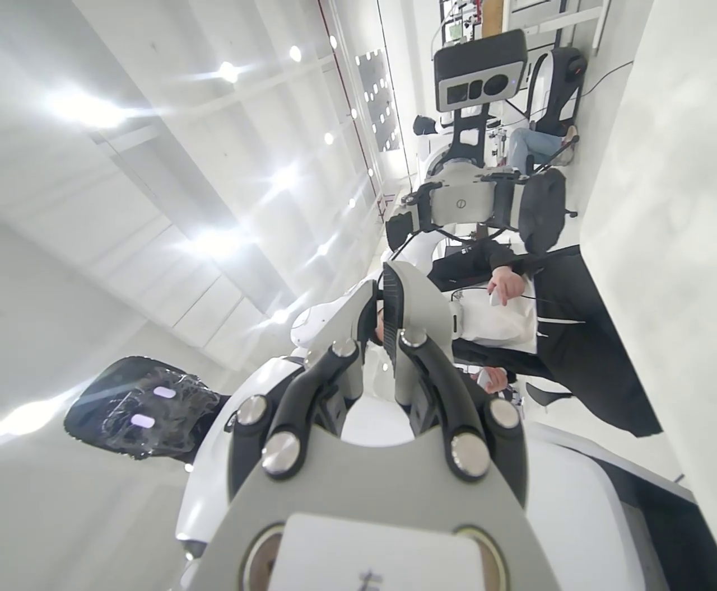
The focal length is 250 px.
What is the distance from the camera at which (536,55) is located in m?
2.440

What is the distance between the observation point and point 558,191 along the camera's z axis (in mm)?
171

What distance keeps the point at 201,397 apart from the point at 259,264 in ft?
12.343

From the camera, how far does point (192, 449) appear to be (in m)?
0.476

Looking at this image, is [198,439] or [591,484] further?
[198,439]

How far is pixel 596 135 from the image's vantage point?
180.1 centimetres

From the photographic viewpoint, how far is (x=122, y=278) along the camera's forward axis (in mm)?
2579

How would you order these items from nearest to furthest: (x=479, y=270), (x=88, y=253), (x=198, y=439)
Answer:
1. (x=198, y=439)
2. (x=479, y=270)
3. (x=88, y=253)

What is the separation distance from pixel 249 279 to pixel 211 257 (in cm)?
61.4

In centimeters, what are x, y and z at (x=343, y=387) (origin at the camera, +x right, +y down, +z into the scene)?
(-1.2, 3.7, 8.4)

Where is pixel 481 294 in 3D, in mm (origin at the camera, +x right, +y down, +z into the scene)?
(394, 71, 970)

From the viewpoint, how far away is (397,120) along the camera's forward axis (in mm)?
6022

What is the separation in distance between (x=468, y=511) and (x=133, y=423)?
64.4 cm

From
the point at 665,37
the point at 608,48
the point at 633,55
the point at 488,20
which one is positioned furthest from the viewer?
the point at 488,20

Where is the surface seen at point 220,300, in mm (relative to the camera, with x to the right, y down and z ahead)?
(-2204, 337, 3432)

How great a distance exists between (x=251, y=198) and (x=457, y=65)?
4.171 m

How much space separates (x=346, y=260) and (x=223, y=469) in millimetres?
5381

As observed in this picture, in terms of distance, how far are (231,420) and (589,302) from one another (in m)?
0.972

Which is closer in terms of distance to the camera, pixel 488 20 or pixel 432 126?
pixel 488 20

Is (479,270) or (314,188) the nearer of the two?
(479,270)

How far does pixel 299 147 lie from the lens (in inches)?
175.69

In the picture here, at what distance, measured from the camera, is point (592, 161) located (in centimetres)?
183.7

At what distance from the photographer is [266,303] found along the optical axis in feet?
13.263
